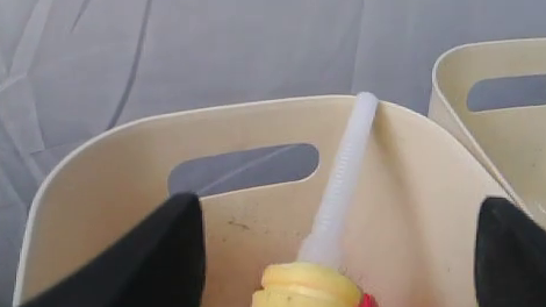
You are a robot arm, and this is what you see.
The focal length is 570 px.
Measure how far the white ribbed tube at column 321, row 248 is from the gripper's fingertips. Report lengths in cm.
10.4 cm

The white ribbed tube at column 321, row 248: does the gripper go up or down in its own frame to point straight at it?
down

